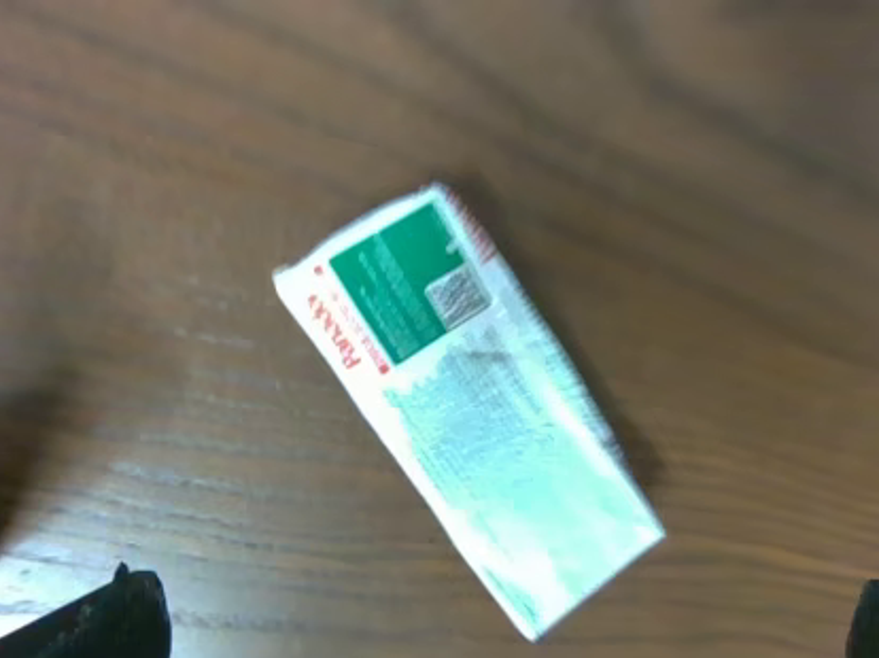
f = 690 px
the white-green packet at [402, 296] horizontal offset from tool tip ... left: 2.9 cm
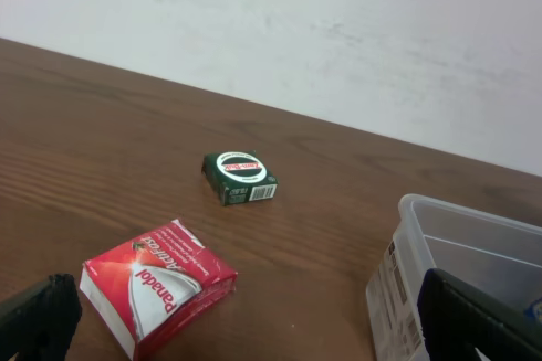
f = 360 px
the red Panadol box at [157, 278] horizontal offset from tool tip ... left: 5.5 cm
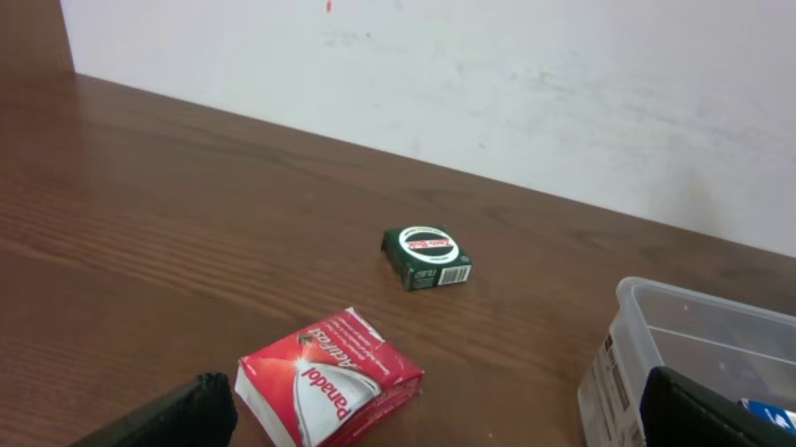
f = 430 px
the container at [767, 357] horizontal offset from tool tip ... right: 23.6 cm
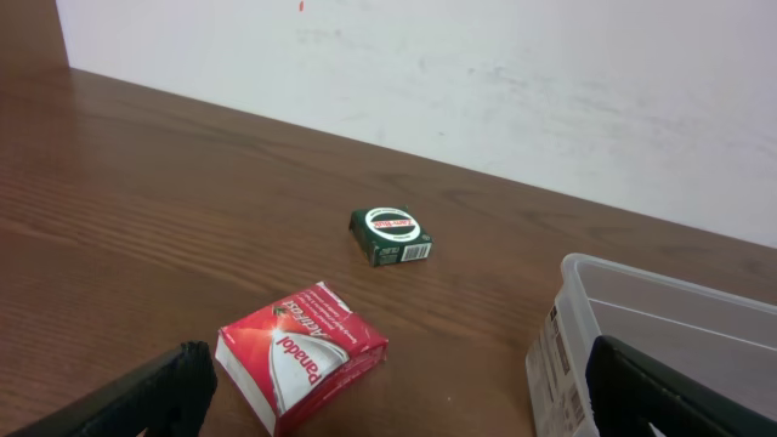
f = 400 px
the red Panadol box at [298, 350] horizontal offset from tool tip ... left: 5.6 cm
